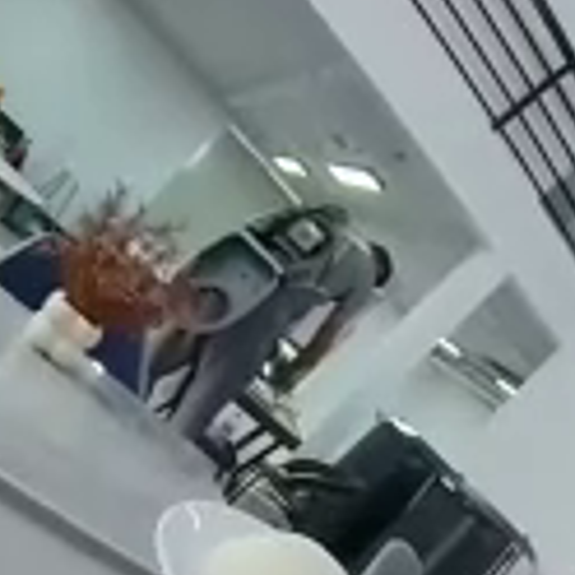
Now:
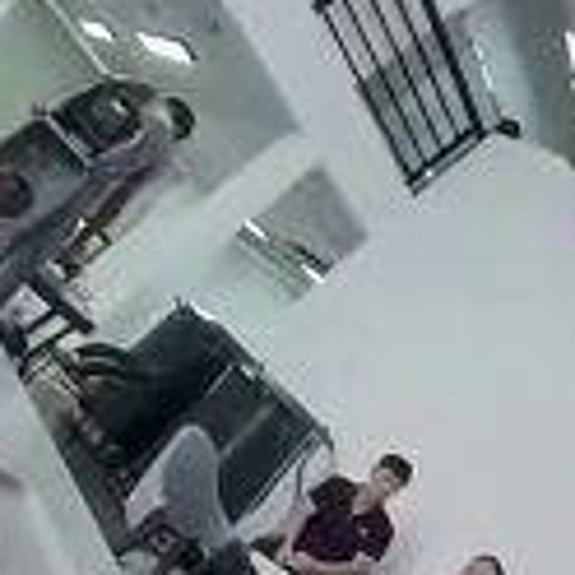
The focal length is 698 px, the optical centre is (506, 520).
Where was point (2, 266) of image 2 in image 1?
[206, 380]
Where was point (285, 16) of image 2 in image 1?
[463, 135]
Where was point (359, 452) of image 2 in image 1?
[563, 565]
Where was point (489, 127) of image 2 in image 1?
out of view
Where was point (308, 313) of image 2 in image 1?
[504, 425]
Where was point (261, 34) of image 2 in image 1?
[442, 154]
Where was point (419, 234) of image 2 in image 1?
out of view
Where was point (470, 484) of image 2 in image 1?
out of view
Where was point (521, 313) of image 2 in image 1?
out of view
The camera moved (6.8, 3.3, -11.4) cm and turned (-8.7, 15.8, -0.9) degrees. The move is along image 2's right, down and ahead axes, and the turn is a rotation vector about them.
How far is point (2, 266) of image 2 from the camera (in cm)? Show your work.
Same point in image 1: (206, 380)
Lens distortion: too large to triangulate
Estimated depth ≈ 217.1 cm
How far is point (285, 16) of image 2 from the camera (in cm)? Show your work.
Same point in image 1: (463, 135)
Lens distortion: too large to triangulate
Estimated depth ≈ 364.4 cm
